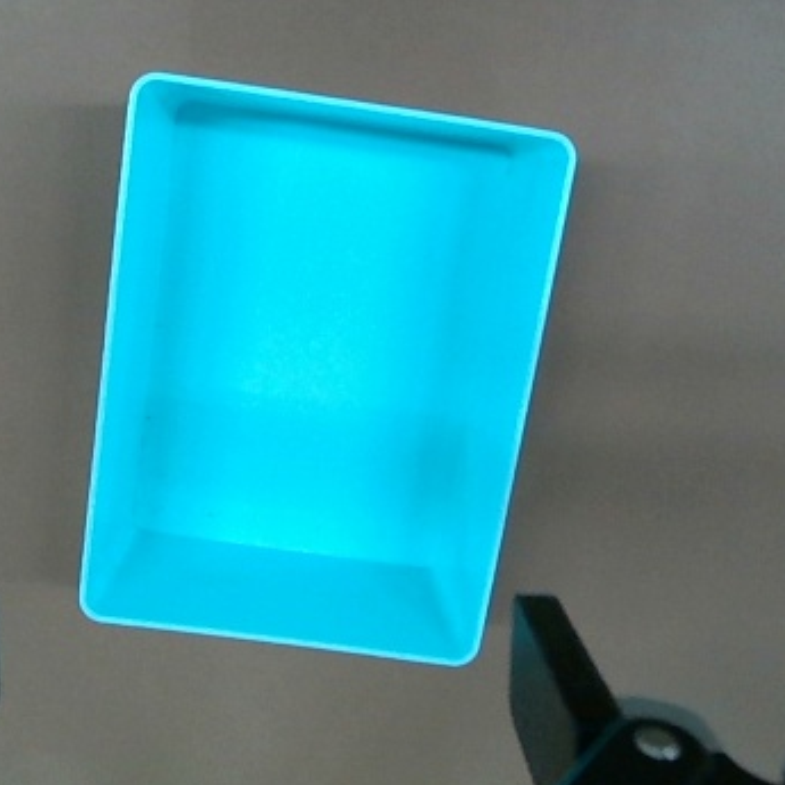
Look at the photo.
tool tip to the turquoise bin at (337,265) along axis (cm)	41.4
wrist-cam end effector alignment to the turquoise bin at (337,265) (cm)	right 2.7; up 3.0
